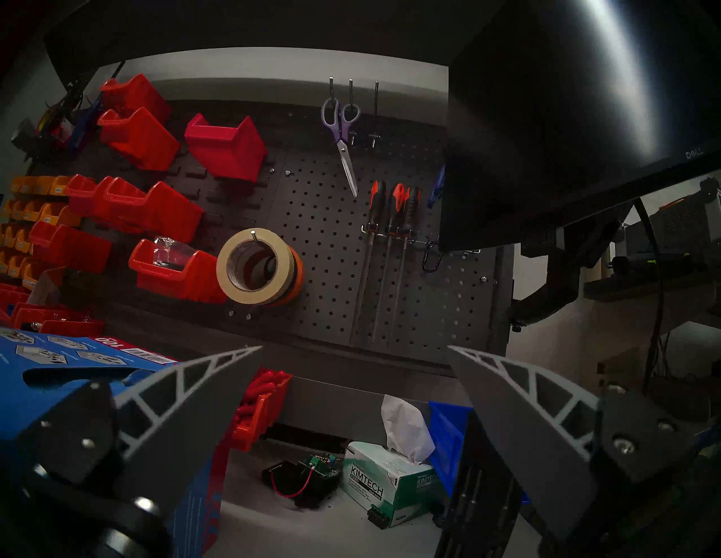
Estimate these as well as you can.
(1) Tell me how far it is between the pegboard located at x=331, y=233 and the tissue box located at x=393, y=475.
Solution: I get 41.1 cm.
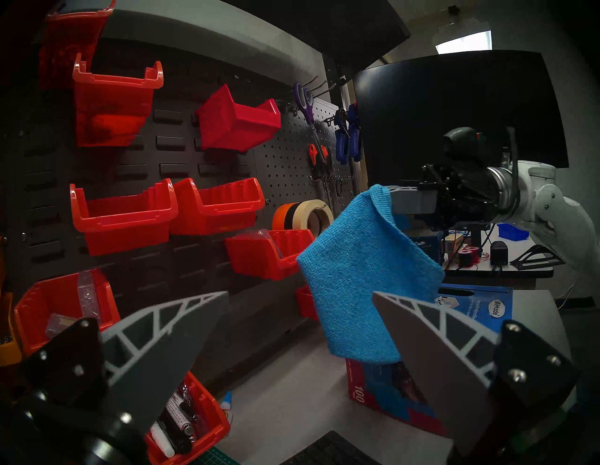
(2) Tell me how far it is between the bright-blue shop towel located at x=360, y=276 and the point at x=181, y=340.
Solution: I get 16.7 cm.
